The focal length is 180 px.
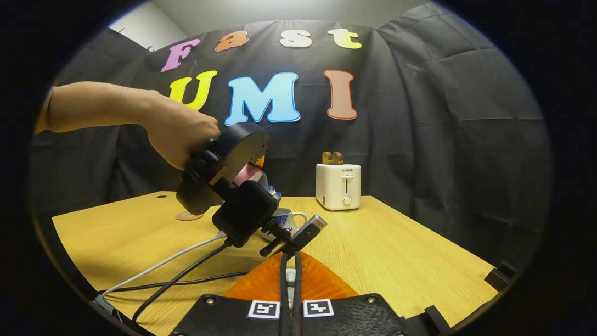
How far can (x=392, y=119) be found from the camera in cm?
72.8

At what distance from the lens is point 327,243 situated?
1.009 ft

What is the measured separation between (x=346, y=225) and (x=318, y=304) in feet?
1.227

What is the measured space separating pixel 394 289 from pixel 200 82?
1.113 metres

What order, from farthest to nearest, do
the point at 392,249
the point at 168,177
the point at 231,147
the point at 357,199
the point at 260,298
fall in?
the point at 168,177 > the point at 357,199 > the point at 392,249 > the point at 231,147 > the point at 260,298

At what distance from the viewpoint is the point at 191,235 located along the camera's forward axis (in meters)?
0.302

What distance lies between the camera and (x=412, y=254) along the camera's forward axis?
219mm

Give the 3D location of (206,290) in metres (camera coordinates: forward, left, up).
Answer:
(0.141, 0.112, -0.171)

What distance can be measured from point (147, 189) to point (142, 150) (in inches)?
9.44

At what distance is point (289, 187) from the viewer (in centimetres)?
77.3

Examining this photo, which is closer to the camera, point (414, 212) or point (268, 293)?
point (268, 293)

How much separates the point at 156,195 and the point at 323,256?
2.796 feet

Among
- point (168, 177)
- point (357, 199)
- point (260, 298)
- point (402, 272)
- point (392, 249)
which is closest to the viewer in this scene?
point (260, 298)

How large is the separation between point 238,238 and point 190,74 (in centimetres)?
105.6

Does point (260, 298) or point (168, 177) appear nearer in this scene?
point (260, 298)

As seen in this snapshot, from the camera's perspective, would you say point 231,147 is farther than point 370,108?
No

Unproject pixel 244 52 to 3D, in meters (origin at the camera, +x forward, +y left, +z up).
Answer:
(0.759, 0.293, 0.763)

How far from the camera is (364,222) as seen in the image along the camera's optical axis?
42.1cm

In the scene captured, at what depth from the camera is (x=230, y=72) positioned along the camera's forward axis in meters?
0.750

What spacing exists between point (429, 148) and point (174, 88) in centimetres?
130.8

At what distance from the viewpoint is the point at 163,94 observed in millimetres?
693

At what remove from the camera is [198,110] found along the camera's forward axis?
72.9 centimetres

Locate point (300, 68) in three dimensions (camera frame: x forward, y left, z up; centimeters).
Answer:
(76.2, -1.8, 58.1)
